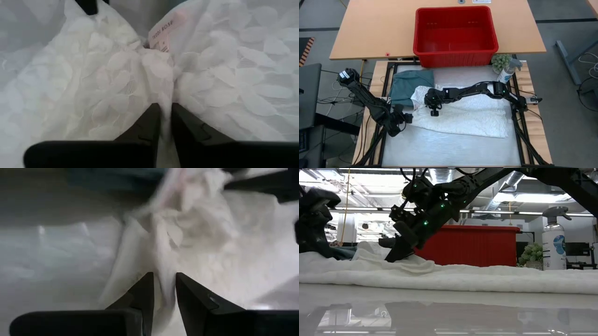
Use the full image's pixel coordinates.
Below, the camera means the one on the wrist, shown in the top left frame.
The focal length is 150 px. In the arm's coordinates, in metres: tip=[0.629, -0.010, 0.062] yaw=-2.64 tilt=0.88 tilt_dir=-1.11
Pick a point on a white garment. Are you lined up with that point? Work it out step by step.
White garment: at (163, 95)
Going straight down, the gripper lands at: (165, 110)
Error right in the picture ~ -0.001 m
Error up in the picture ~ 0.009 m
Picture right, in the arm's axes = (cos(yaw), sin(yaw)) = (cos(-2.64), sin(-2.64)) = (-0.877, -0.481)
Picture up, in the arm's axes = (-sin(yaw), cos(yaw)) = (0.481, -0.877)
Move = error right * picture right + error up * picture up = -0.001 * (-0.877, -0.481) + 0.009 * (0.481, -0.877) = (0.005, -0.007) m
Target = tip + move = (0.629, -0.010) + (0.005, -0.007) = (0.634, -0.017) m
Distance to move = sqrt(0.005**2 + (-0.007)**2) = 0.009 m
Lined up (within 0.02 m)? 0.009 < 0.02, so yes
